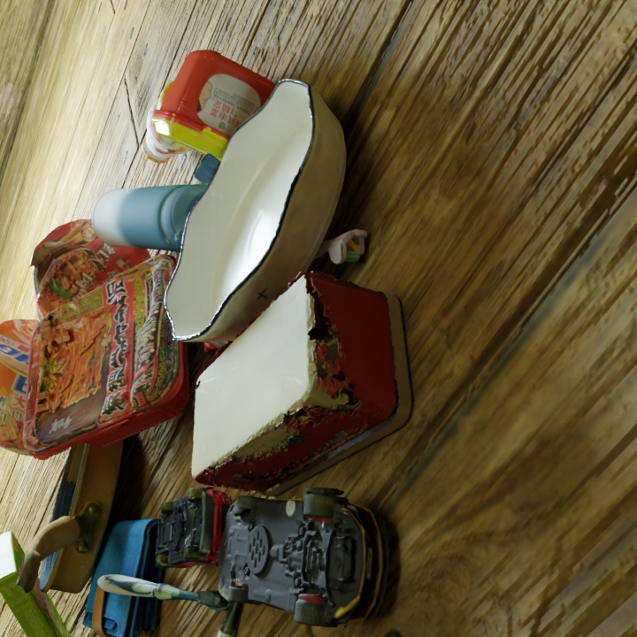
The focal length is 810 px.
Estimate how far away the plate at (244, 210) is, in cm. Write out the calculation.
Opposite edges: (311, 87), (178, 341)
Real span parallel to the image plane: about 20.9 cm
Span in pixels = sqrt((311 - 178)^2 + (341 - 87)^2) = 287 px
Distance = focal length * real span / span in pixels = 810 * 20.9 / 287 = 59.0 cm
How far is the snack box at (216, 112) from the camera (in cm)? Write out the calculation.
Opposite edges: (228, 58), (158, 162)
Real span parallel to the image plane: about 10.9 cm
Span in pixels = sqrt((228 - 158)^2 + (162 - 58)^2) = 125 px
Distance = focal length * real span / span in pixels = 810 * 10.9 / 125 = 70.6 cm
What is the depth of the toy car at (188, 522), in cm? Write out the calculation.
Opposite edges: (193, 487), (193, 566)
Real span parallel to the image plane: about 5.8 cm
Span in pixels = 566 - 487 = 79 px
Distance = focal length * real span / span in pixels = 810 * 5.8 / 79 = 59.5 cm
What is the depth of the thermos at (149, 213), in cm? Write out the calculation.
Opposite edges: (91, 212), (194, 206)
Real span parallel to the image plane: about 10.1 cm
Span in pixels = sqrt((194 - 91)^2 + (212 - 206)^2) = 103 px
Distance = focal length * real span / span in pixels = 810 * 10.1 / 103 = 79.4 cm
